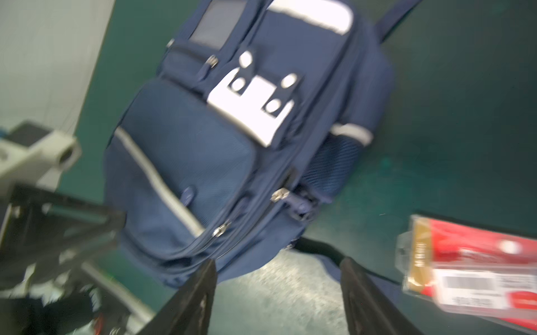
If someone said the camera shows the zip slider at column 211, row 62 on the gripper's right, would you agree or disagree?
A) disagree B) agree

A) disagree

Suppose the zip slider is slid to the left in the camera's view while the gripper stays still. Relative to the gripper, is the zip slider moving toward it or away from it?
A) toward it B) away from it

B) away from it

